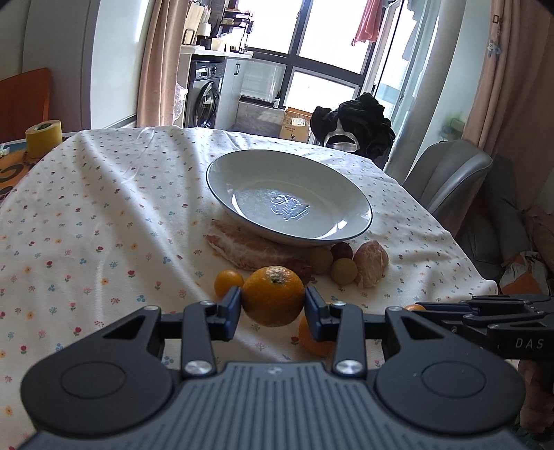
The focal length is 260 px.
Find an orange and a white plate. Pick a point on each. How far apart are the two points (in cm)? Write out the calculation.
Orange: at (274, 291), depth ~ 13.0 cm
White plate: at (291, 199), depth ~ 34.4 cm
Gap across the image ~ 7.7 cm
Depth gap = 34.4 - 13.0 = 21.4 cm
Distance = sqrt(gap across the image**2 + depth gap**2) = sqrt(7.7**2 + 21.4**2) = 22.7 cm
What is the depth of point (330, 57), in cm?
227.3
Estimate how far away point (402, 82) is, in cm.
131.5
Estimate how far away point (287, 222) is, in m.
0.303
